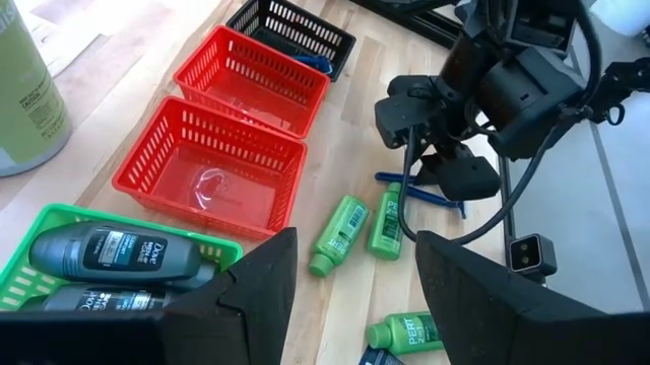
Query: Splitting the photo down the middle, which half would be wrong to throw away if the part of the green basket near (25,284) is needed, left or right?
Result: left
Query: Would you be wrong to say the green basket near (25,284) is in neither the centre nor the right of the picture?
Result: no
